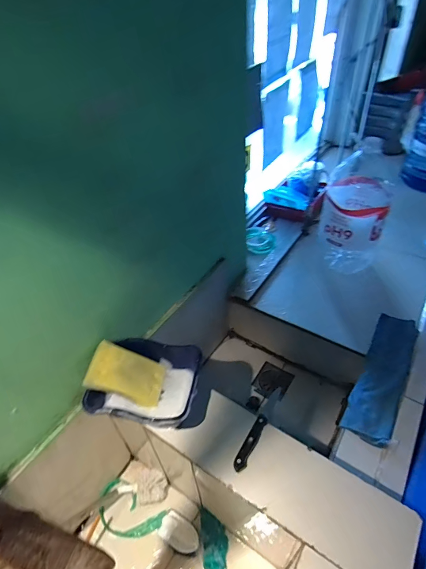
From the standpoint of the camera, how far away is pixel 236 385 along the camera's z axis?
1109 millimetres

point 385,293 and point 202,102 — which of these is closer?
point 202,102

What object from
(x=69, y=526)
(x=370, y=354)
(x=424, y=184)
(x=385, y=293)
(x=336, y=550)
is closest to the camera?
(x=336, y=550)

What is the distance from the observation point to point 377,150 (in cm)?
97.4

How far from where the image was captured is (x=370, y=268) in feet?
3.925

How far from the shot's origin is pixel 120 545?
31.96 inches

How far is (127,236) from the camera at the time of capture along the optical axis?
84.4 centimetres

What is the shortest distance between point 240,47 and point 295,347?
85.1 cm

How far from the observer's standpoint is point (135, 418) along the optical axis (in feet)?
1.972

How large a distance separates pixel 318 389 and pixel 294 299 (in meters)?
0.305

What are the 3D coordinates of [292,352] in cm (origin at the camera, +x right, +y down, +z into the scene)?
(26.8, 23.0, 113.4)

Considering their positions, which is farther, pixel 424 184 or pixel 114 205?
pixel 424 184

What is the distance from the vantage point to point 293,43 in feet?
4.067

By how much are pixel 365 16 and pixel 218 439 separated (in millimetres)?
1880

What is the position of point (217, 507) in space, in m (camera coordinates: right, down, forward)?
(0.012, 0.563, 0.852)

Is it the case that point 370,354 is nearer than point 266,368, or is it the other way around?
point 370,354

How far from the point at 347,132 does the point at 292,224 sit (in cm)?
78.2

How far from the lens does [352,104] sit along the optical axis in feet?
5.628

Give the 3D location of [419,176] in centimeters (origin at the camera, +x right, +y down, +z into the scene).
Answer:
(97.9, -51.3, 160.1)

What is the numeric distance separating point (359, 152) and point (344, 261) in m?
0.387

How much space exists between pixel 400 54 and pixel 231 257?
2.166m

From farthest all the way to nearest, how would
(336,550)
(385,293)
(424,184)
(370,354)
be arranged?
(424,184), (385,293), (370,354), (336,550)

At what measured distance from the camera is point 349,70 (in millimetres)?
1702
